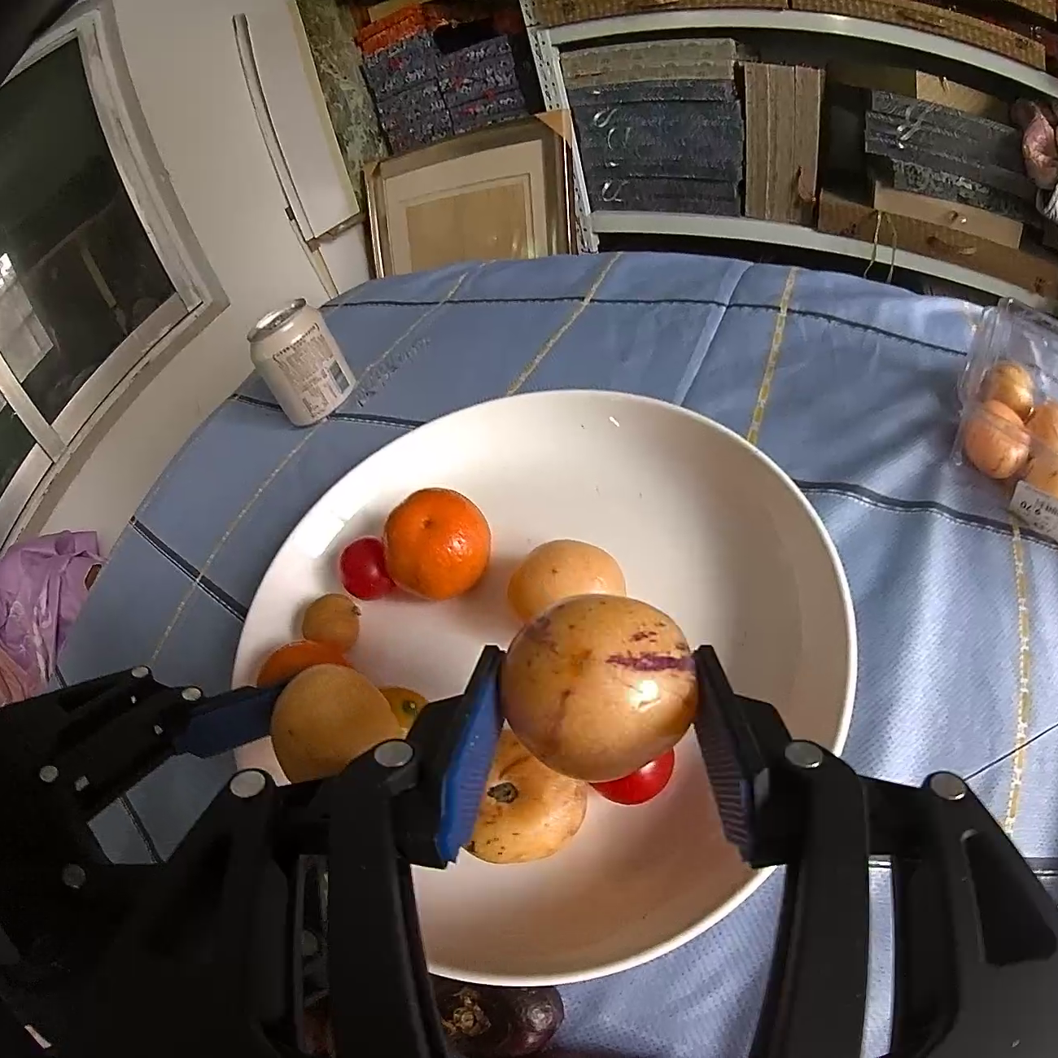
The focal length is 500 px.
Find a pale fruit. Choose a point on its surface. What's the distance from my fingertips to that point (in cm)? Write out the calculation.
Where the fingertips would meet: at (600, 673), depth ≈ 12.9 cm
Pale fruit: at (596, 681), depth ≈ 9.5 cm
Ahead = object depth − fingertip depth = 9.5 − 12.9 = -3.4 cm
Right of the fingertips ≈ -0.1 cm
Down from the fingertips ≈ -0.8 cm
Straight-line distance = √(ahead² + right² + down²) = √((-3.4)² + (-0.1)² + (-0.8)²) = 3.5 cm
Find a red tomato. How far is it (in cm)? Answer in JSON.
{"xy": [646, 780], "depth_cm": 13.8}
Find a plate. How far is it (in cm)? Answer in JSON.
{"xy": [714, 538], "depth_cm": 20.9}
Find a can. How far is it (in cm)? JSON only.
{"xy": [299, 358], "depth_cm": 29.9}
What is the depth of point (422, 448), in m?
0.251
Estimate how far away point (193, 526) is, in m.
0.298
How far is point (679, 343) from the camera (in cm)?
31.8
